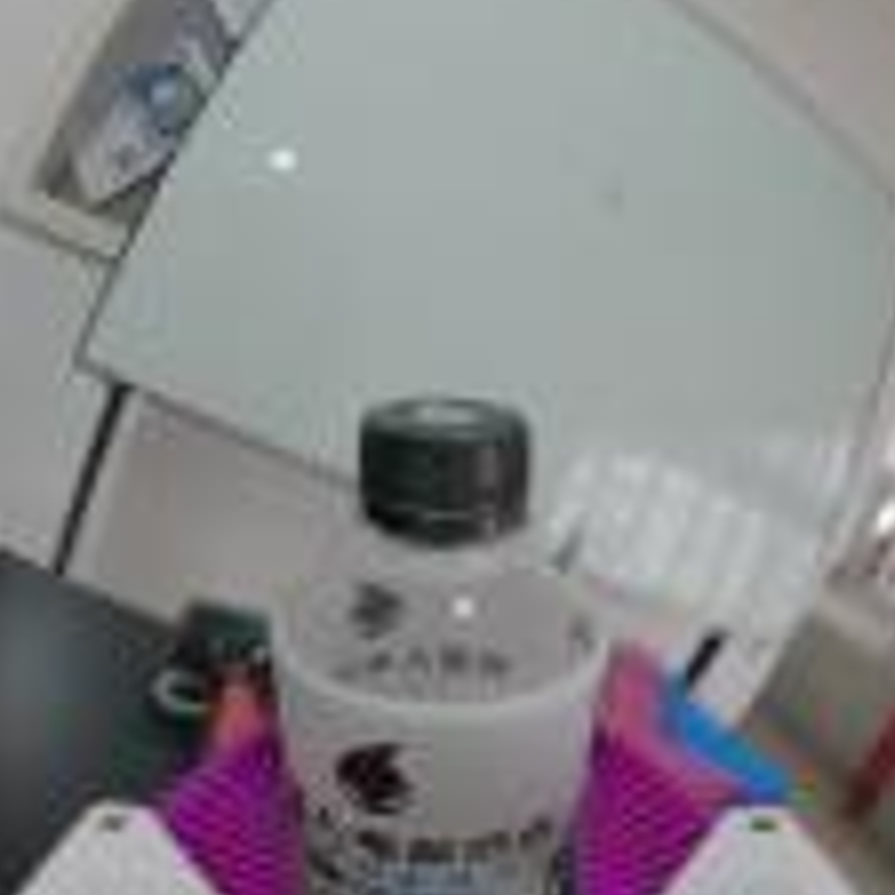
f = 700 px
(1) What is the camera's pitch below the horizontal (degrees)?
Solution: About 6°
